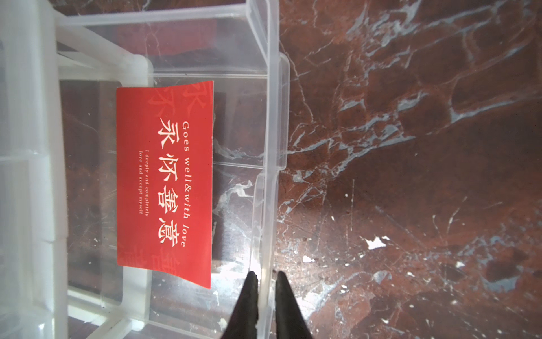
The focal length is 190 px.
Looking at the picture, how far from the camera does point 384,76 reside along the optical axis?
0.416ft

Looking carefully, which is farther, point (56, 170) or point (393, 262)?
point (393, 262)

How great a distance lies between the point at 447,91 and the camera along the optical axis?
0.120m

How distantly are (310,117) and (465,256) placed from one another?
134mm

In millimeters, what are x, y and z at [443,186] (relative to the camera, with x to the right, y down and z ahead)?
(117, 9, 125)

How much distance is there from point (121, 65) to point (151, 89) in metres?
0.039

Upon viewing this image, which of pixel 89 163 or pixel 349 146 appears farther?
pixel 89 163

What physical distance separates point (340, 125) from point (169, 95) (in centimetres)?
13.0

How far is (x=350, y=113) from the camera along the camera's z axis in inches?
5.23

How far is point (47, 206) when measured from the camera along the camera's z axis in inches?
3.93

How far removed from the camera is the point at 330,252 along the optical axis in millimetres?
143

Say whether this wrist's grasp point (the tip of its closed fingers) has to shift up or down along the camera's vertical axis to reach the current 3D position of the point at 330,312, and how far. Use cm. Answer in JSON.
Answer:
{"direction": "down", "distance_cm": 5.2}

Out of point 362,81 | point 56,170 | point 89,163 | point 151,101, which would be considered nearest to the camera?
point 56,170

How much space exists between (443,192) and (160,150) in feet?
0.673

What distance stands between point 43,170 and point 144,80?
0.094 m

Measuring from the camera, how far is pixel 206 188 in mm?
144

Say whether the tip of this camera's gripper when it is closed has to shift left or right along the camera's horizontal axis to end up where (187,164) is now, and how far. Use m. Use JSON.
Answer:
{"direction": "left", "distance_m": 0.060}

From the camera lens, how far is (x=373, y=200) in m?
0.134

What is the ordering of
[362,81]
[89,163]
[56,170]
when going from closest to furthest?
[56,170] → [362,81] → [89,163]

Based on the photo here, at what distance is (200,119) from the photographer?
5.52 inches

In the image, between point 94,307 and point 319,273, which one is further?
point 94,307

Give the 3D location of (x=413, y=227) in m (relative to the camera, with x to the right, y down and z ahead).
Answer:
(0.102, 0.037, 0.130)

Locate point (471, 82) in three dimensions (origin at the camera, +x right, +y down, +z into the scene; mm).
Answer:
(127, -51, 117)

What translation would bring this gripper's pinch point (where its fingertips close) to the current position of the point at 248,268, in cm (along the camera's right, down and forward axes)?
(-1.4, 2.5, 6.2)

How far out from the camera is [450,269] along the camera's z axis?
12.8cm

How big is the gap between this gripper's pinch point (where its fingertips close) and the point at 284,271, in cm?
6.4

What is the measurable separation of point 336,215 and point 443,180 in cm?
7.1
